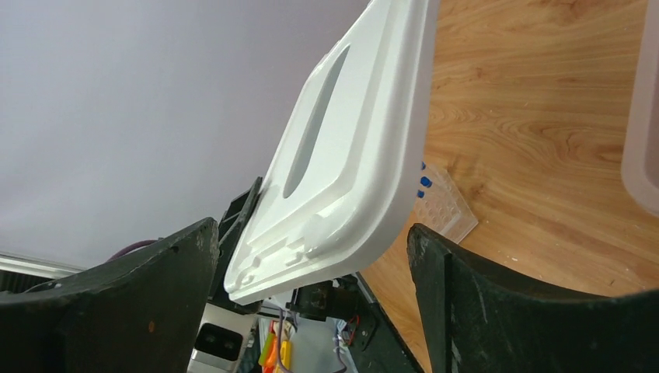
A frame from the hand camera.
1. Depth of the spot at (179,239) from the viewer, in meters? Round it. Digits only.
0.11
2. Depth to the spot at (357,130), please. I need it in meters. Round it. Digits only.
0.16
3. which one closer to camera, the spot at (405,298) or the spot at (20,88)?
spot at (405,298)
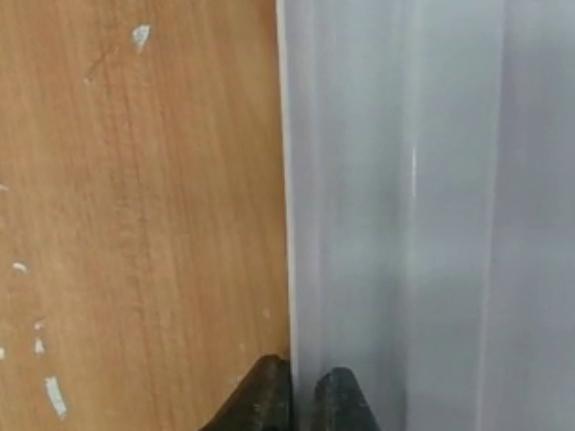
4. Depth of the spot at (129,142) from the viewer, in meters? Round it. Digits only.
0.14
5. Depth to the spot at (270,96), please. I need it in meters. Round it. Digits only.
0.14
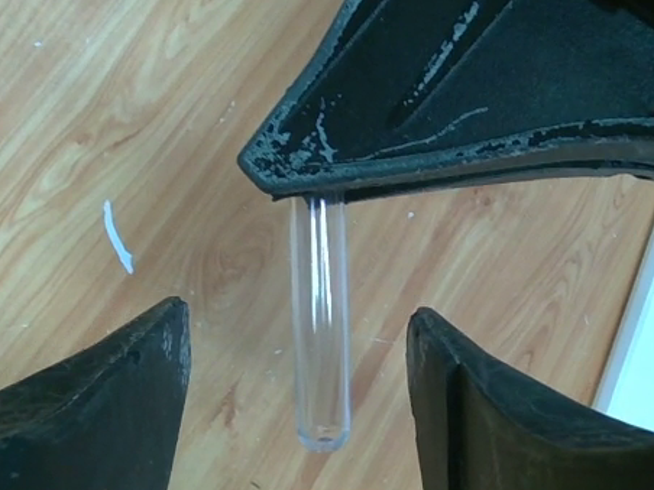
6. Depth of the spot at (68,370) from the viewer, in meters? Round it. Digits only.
0.10
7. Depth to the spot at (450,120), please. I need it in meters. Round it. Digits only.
0.12
